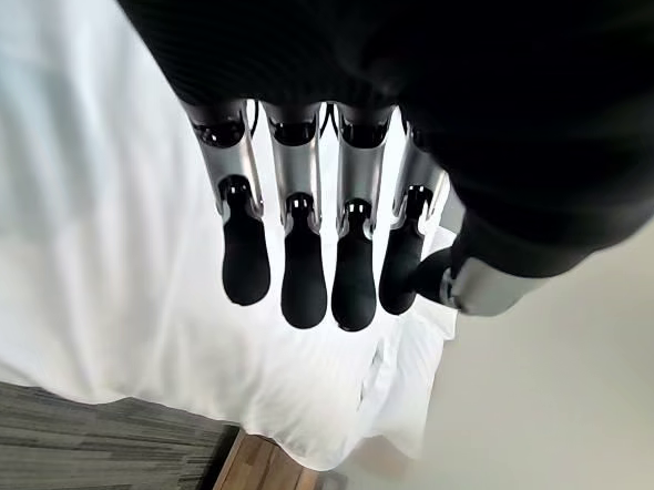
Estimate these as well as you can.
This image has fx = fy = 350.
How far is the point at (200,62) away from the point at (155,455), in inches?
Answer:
Roughly 53.1 inches in a straight line.
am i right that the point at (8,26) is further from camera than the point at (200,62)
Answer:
Yes.
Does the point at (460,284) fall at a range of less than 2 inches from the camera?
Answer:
No.
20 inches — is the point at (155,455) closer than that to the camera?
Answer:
No.
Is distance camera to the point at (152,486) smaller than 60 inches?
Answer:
Yes.
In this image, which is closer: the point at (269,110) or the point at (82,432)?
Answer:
It's the point at (269,110).
